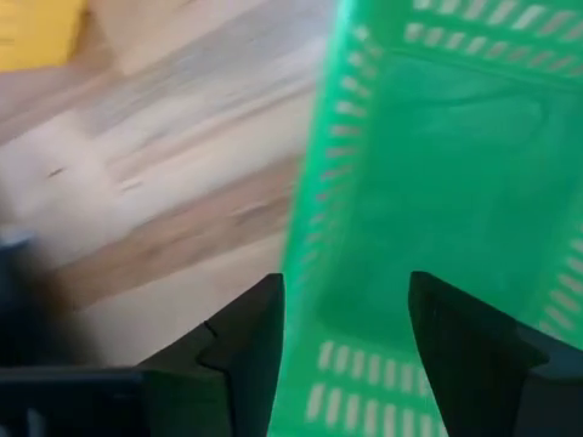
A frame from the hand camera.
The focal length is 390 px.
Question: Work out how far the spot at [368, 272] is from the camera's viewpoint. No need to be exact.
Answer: 17 centimetres

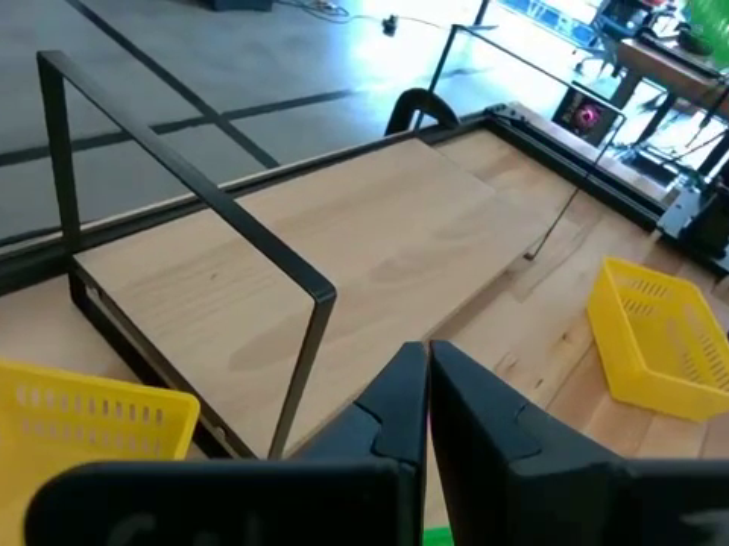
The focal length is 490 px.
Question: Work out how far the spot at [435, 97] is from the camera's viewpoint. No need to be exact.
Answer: 71 centimetres

